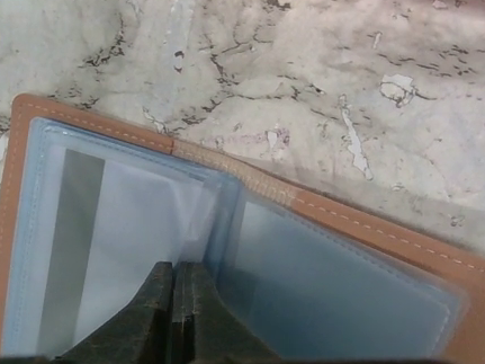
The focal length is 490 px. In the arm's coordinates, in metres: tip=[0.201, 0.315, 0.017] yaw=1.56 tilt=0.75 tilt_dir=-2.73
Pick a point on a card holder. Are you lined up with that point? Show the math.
Card holder: pixel (347, 287)
Spot straight below the gripper: (190, 263)
Error right in the picture ≈ 0.049 m
Error up in the picture ≈ 0.001 m
Picture right, in the arm's axes = (cos(yaw), sin(yaw)) = (cos(1.56), sin(1.56)) = (0.011, 1.000)
Picture up, in the arm's axes = (-sin(yaw), cos(yaw)) = (-1.000, 0.011)
Move = error right × picture right + error up × picture up = 0.049 × (0.011, 1.000) + 0.001 × (-1.000, 0.011) = (0.000, 0.049) m
Goal = tip + move = (0.201, 0.315) + (0.000, 0.049) = (0.201, 0.364) m
Length of the move = √(0.000² + 0.049²) = 0.049 m
Lined up (within 0.02 m)? 0.049 ≥ 0.02, so no
